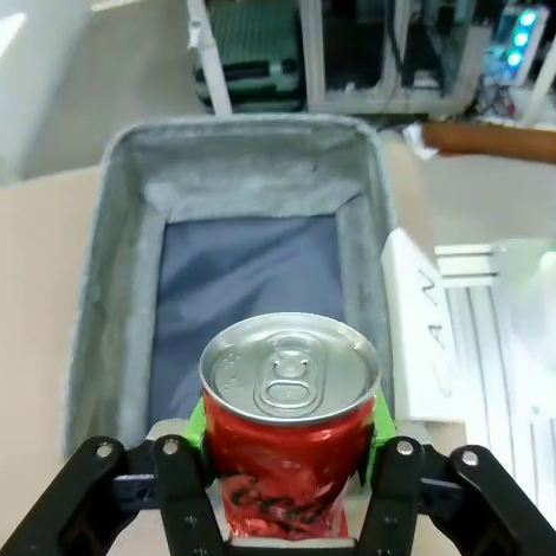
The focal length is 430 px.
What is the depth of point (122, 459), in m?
0.101
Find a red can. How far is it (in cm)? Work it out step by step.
Location: (290, 379)
Opposite edges: (207, 426), (372, 426)
Span in the image = 372 - 207 = 165 px
Physical span: about 4.7 cm
Depth = focal length * physical span / span in the image = 430 * 4.7 / 165 = 12.2 cm
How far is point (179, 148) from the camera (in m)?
0.355
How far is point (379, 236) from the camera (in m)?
0.344
